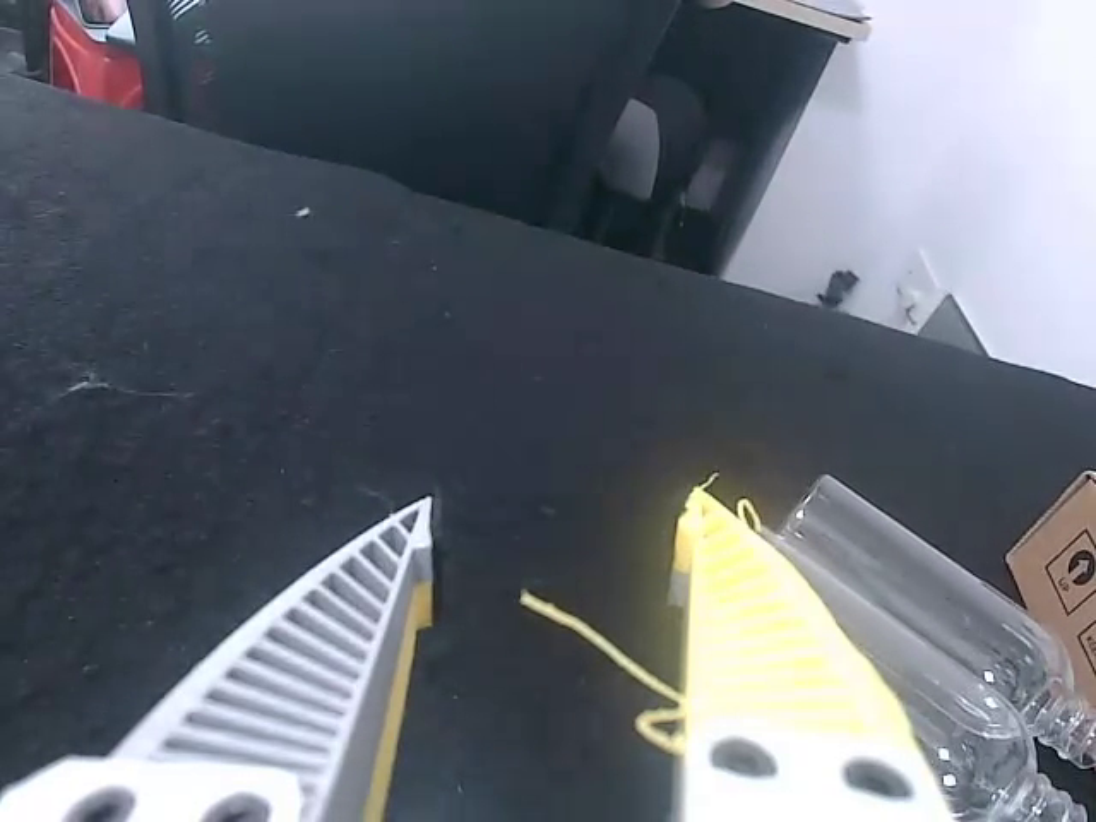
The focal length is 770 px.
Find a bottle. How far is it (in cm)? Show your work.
Position in the image: (834, 526)
Edges: (937, 646), (983, 582)
Size in the image = √((983 - 937)² + (646 - 582)²) = 79 px
Actual size ≈ 2.6 cm
Distance = focal length × actual size / size in the image = 770 × 2.6 / 79 = 25.3 cm
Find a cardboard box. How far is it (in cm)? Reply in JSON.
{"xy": [1052, 564], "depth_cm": 31.0}
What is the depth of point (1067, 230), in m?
1.116
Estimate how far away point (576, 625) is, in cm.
24.9
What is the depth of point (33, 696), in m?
0.196
